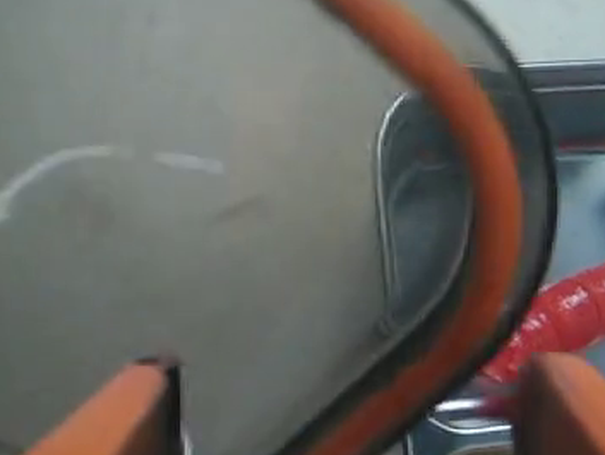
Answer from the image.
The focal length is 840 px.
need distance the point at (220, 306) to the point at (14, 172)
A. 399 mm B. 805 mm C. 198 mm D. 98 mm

D

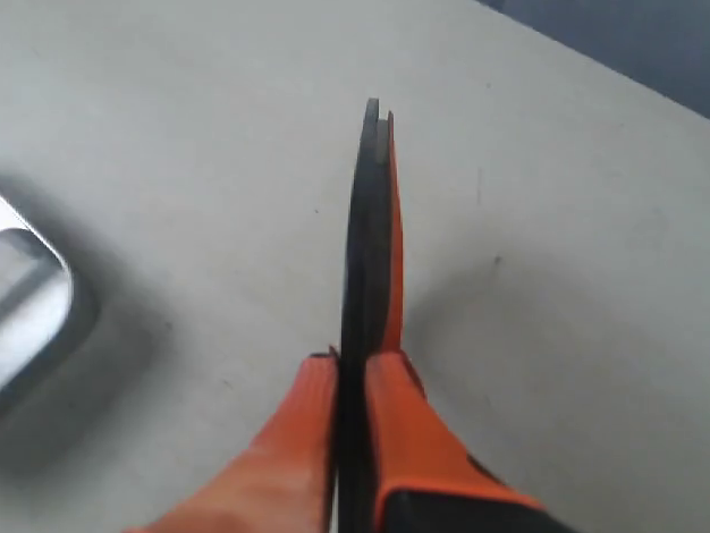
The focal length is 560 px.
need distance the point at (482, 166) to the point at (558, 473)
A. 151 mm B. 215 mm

B

